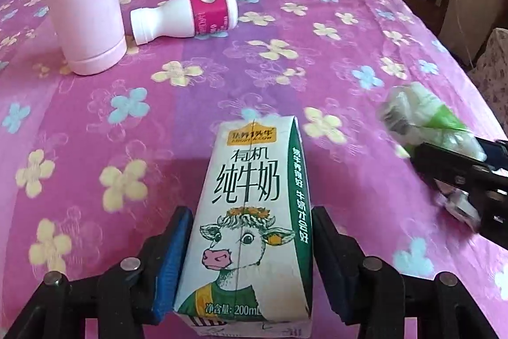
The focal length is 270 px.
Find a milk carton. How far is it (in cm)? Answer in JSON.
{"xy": [247, 269], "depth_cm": 8.1}
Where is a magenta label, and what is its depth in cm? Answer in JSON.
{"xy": [210, 10], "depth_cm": 24.4}
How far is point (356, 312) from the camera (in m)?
0.060
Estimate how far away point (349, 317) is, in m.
0.061
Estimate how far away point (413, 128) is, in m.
0.141
